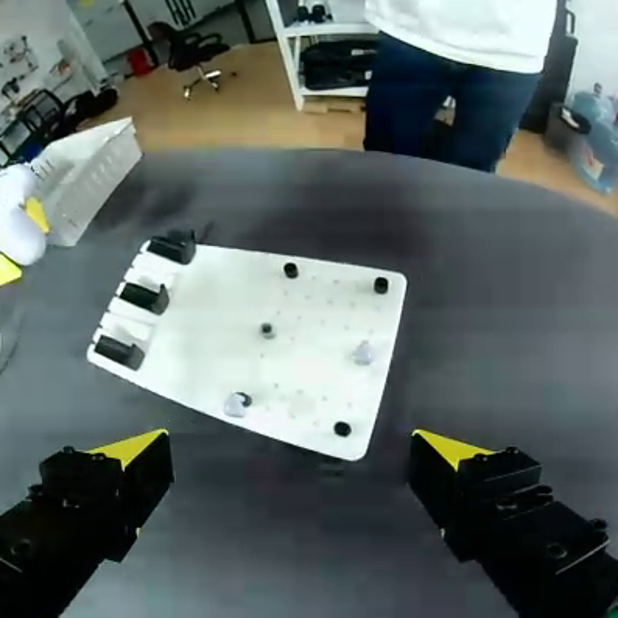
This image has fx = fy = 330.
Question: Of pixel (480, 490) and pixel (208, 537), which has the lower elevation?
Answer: pixel (208, 537)

